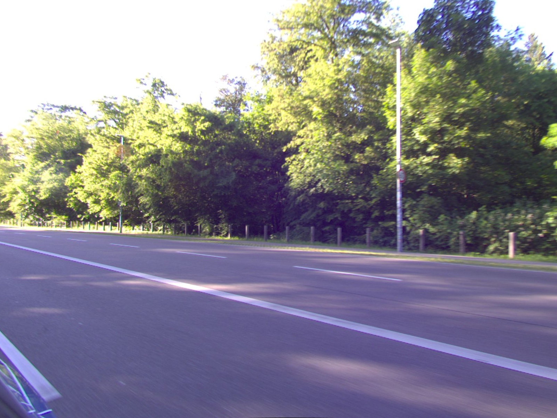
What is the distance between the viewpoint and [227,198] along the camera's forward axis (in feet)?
74.2

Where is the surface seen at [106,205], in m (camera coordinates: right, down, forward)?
(-15.91, -0.33, 32.93)

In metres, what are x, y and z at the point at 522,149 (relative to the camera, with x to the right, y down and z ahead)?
(13.73, -3.26, 18.99)

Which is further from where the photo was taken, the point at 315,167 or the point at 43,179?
the point at 43,179

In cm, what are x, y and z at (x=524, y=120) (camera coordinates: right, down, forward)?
(1375, -480, 1884)

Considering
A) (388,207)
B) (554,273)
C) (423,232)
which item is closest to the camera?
(554,273)

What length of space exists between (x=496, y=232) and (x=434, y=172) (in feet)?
10.7

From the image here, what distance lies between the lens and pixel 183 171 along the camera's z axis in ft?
70.2

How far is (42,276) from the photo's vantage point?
8.56m

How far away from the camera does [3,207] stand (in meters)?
61.7

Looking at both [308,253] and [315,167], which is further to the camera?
[315,167]

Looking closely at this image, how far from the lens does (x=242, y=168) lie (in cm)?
2224

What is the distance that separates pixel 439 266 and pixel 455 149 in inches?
349

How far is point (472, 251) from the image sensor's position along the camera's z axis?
1287 cm

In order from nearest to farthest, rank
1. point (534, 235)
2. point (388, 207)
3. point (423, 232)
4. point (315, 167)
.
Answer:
point (534, 235) → point (423, 232) → point (388, 207) → point (315, 167)

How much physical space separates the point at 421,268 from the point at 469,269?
111cm

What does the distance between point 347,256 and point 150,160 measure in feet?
55.9

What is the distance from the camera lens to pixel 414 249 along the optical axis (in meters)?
15.3

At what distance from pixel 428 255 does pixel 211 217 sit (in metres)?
15.4

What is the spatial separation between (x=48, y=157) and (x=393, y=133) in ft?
148

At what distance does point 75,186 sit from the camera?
4060 cm

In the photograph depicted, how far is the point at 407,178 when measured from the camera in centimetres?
1469

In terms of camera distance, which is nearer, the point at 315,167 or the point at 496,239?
the point at 496,239
